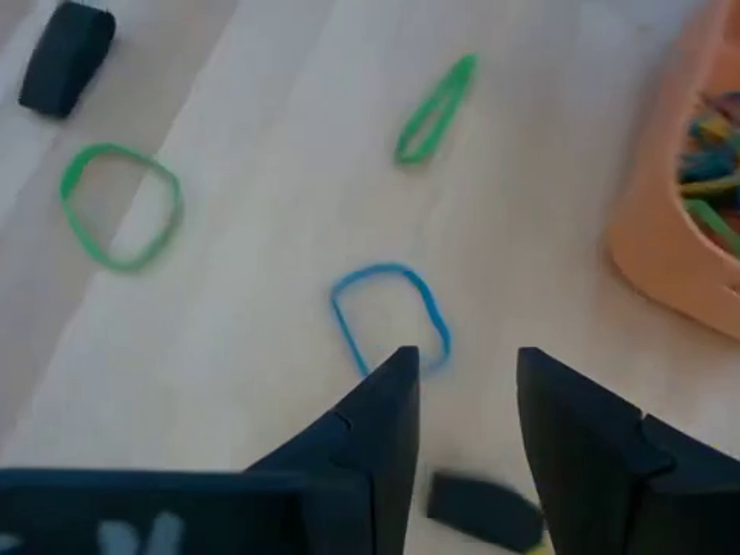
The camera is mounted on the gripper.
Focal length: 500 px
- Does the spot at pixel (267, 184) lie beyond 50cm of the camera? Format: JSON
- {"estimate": false}
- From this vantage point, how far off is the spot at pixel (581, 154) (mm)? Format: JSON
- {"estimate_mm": 272}
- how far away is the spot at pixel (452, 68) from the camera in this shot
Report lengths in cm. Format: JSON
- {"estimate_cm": 28.1}
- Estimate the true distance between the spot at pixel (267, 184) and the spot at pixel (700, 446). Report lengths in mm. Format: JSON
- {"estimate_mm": 226}
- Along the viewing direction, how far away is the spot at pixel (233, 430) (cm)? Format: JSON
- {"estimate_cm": 22.2}
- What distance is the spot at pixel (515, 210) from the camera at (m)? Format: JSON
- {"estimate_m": 0.260}
